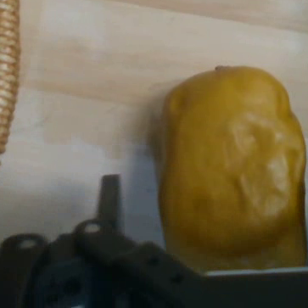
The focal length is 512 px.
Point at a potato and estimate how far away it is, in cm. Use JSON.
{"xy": [236, 165], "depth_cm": 18.6}
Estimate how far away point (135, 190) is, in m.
0.233
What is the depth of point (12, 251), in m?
0.121
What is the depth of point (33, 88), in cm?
23.8
